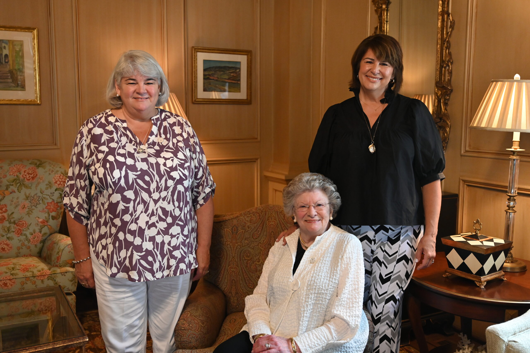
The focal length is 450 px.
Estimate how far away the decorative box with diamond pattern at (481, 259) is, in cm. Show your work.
Endpoints: (442, 242), (512, 242)
Real size ≈ 30.2 cm
Apparent size = 512 - 442 = 70 px
Distance = focal length · real size / apparent size = 450 · 30.2 / 70 = 194.1 cm
